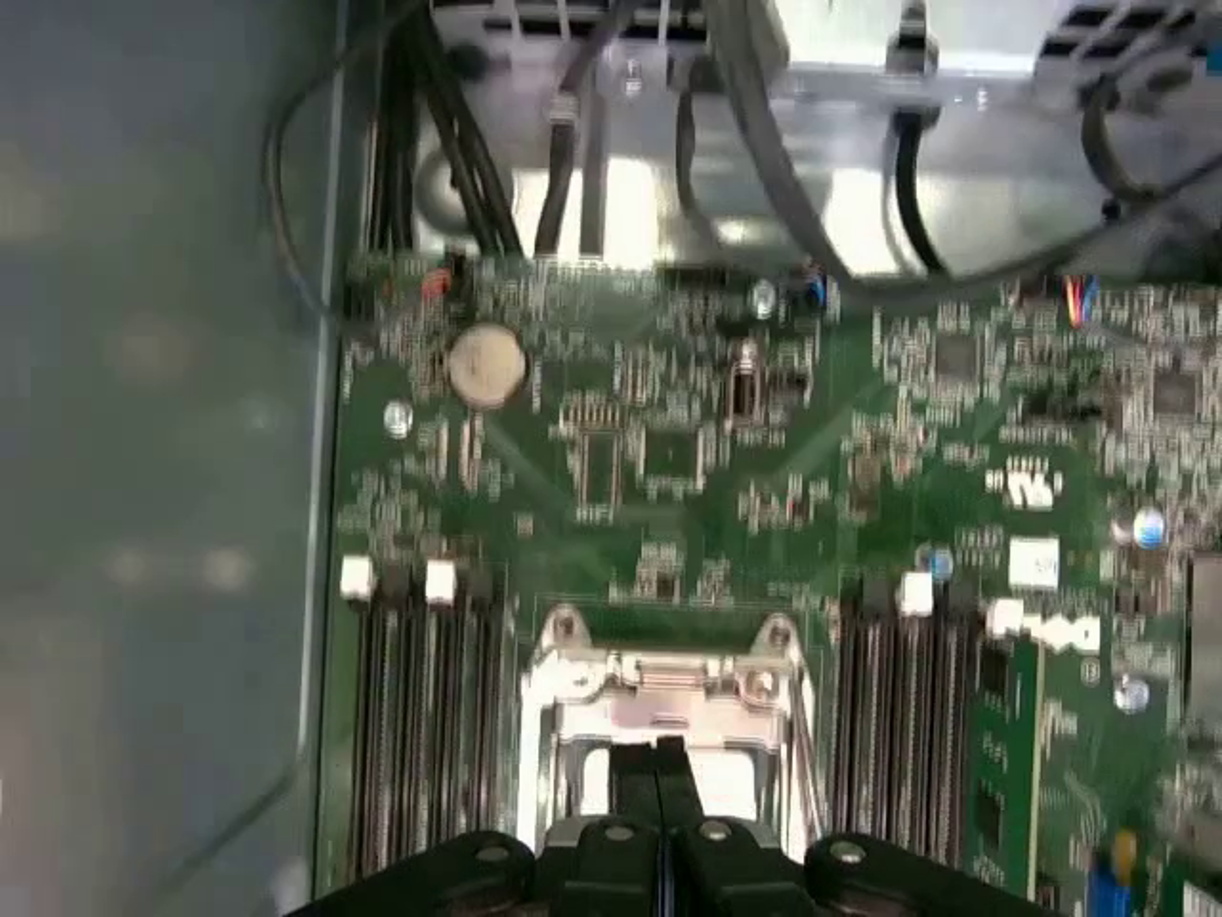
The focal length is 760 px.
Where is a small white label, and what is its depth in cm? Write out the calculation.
Position in the image: (1033, 554)
Endpoints: (1009, 563), (1058, 563)
Size in pixels = 1058 - 1009 = 49 px
Real size ~ 1.3 cm
Distance from the camera = focal length * real size / size in pixels = 760 * 1.3 / 49 = 20.2 cm
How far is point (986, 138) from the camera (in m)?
0.21
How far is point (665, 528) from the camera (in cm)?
19.8
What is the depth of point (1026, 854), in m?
0.17
